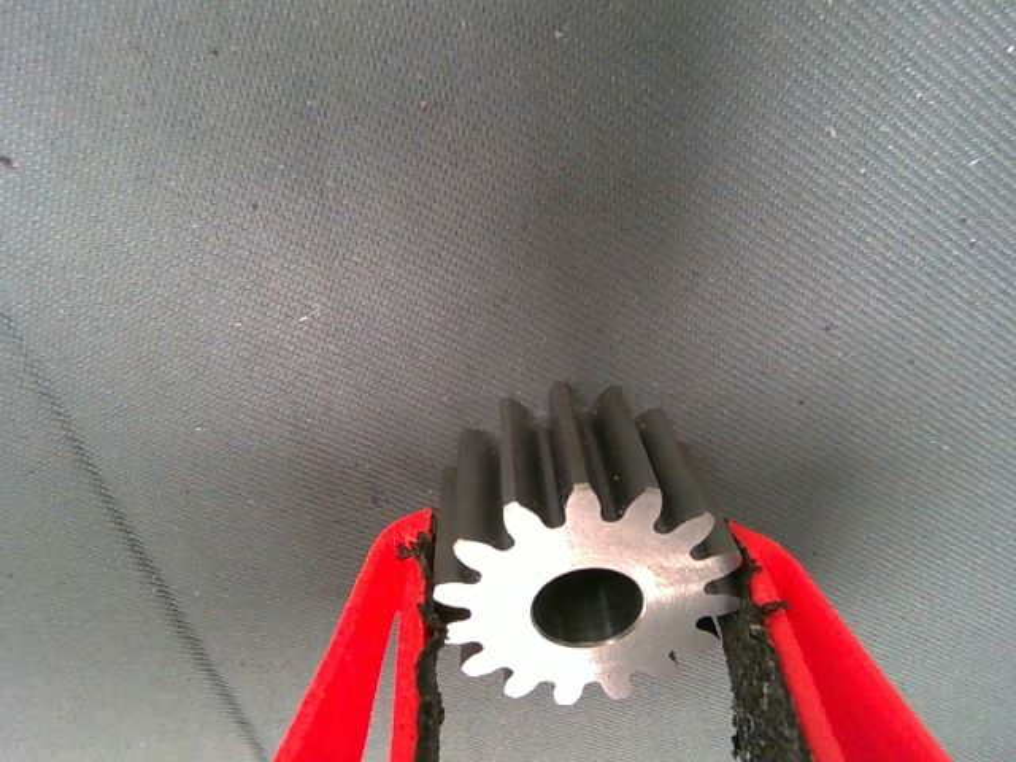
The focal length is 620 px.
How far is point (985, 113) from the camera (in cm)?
7.5
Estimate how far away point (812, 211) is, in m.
0.080
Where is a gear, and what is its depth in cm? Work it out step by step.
Location: (597, 554)
Edge pixels: (445, 615), (695, 482)
Span in pixels = √((695 − 445)² + (615 − 482)²) = 283 px
True span ≈ 3.6 cm
Depth = focal length × true span / span in pixels = 620 × 3.6 / 283 = 7.9 cm
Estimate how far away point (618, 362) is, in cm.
9.0
